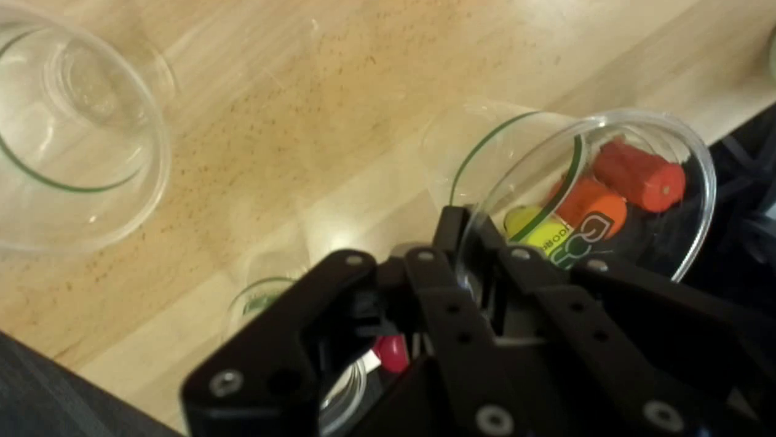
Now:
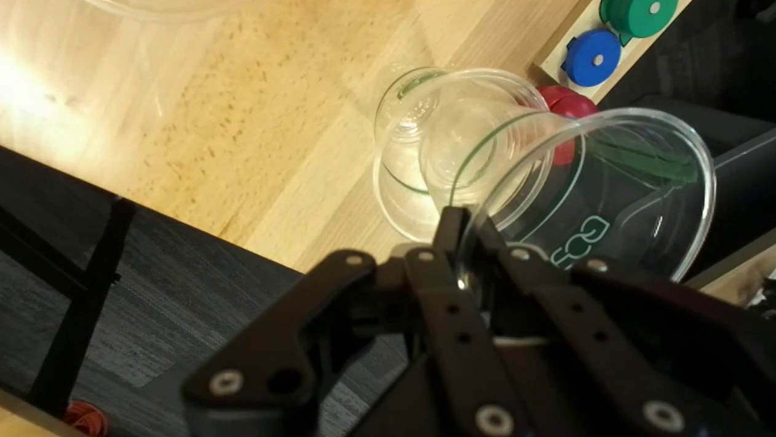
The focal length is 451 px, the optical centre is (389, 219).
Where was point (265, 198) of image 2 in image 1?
[113, 335]
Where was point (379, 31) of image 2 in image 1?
[264, 224]
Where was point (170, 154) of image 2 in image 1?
[24, 280]
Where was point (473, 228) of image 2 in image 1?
on the gripper
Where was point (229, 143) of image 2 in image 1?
[91, 282]
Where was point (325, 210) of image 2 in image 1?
[172, 357]
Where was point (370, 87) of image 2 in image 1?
[245, 265]
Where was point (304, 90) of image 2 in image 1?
[180, 254]
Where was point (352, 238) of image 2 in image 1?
hidden
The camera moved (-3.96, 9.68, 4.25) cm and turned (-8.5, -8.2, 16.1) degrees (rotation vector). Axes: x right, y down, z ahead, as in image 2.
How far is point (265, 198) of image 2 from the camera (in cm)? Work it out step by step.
Match in image 1: (113, 335)
Lens distortion: small
Without the rotation = (113, 335) rotated by (8.5, 8.2, -16.1) degrees = (231, 317)
Parallax in y = 317 - 198 = 119 px
Pixels from centre = 317 - 219 = 98 px
Depth = (focal length × move down - pixels from centre × move ahead) / parallax = (451 × 9.68 - 98 × 4.25) / 119 = (4365.68 - 416.5) / 119 = 3949.18 / 119 = 33.2 cm
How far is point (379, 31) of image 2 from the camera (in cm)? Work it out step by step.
Match in image 1: (264, 224)
Lens distortion: small
Without the rotation = (264, 224) rotated by (8.5, 8.2, -16.1) degrees = (327, 183)
Parallax in y = 183 - 31 = 152 px
Pixels from centre = 183 - 219 = -36 px
Depth = (focal length × move down - pixels from centre × move ahead) / parallax = (451 × 9.68 - (-36) × 4.25) / 152 = (4365.68 - (-153)) / 152 = 4518.68 / 152 = 29.7 cm
